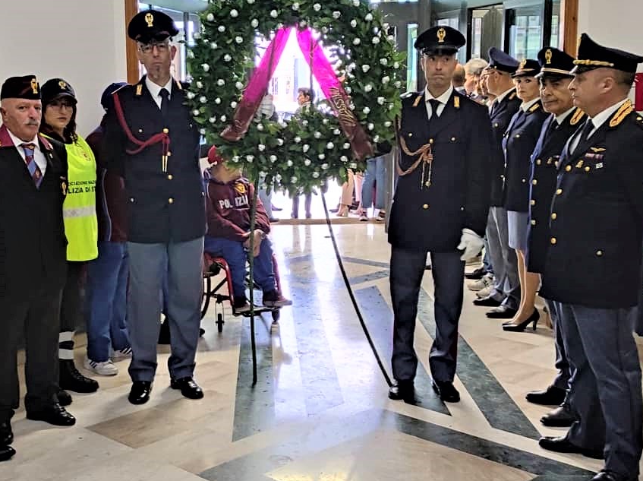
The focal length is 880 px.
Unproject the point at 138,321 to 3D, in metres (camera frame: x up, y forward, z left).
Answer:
(-0.44, 4.65, 0.99)

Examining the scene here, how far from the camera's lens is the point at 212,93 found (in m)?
4.33

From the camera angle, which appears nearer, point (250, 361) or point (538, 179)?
point (538, 179)

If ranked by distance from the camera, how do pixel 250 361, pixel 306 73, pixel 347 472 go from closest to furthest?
pixel 347 472 → pixel 306 73 → pixel 250 361

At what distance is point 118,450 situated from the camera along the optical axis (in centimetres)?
394

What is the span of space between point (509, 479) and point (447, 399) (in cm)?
97

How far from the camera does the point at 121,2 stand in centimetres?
590

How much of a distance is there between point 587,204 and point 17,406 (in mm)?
2675

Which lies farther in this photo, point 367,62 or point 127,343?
point 127,343

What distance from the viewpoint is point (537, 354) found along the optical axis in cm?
567

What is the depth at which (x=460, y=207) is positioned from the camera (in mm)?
4568

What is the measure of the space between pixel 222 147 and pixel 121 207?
86 cm

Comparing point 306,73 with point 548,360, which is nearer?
point 306,73

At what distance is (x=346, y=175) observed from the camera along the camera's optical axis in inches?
174

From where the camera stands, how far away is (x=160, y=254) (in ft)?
15.1

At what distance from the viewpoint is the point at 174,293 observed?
4.69 meters

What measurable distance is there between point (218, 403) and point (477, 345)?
6.64ft

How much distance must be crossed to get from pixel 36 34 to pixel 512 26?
5.41m

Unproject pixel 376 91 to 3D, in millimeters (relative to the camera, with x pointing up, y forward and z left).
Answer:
(724, 4349, -262)

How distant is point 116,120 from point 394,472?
7.52ft

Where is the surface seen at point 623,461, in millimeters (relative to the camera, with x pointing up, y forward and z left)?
(-893, 3688, -1208)

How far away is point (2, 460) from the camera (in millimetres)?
3795

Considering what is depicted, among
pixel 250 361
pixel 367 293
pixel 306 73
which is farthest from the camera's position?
pixel 367 293
